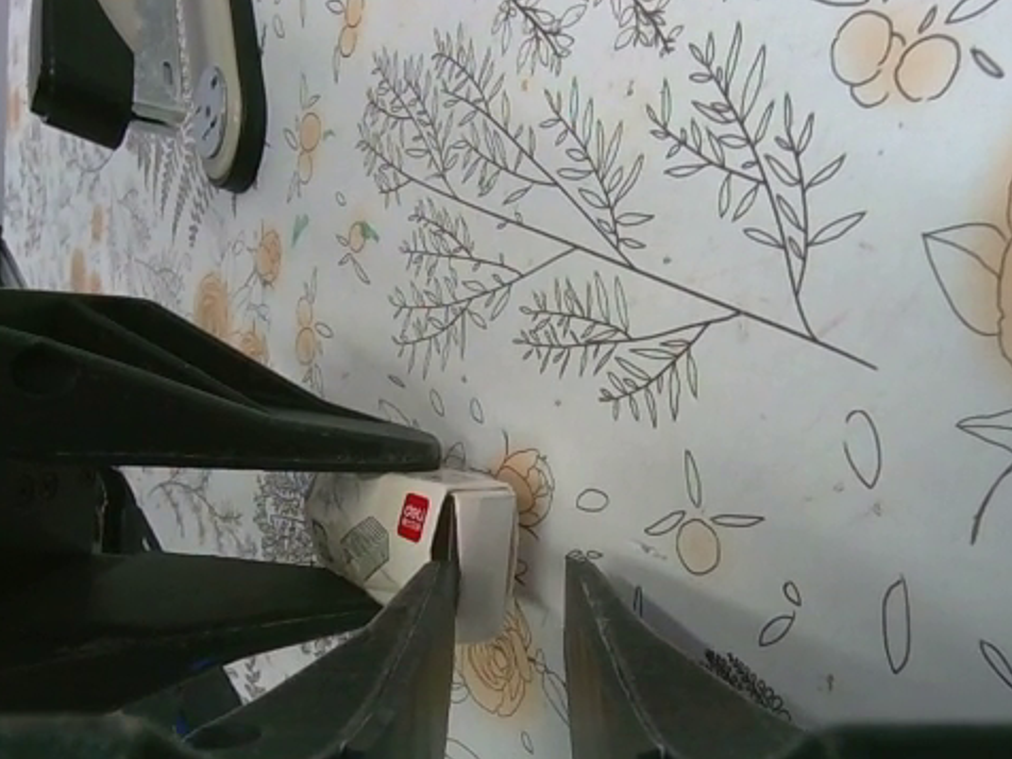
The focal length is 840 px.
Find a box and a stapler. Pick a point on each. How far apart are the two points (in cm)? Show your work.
Box: pixel (392, 524), depth ≈ 16.2 cm
Stapler: pixel (141, 35), depth ≈ 24.9 cm
Difference across the image ≈ 16.7 cm
Depth difference = 24.9 - 16.2 = 8.7 cm
Total distance = √(difference across the image² + depth difference²) = √(16.7² + 8.7²) = 18.8 cm
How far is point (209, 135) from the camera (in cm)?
27.1
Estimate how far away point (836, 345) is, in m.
0.118
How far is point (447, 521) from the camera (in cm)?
15.3
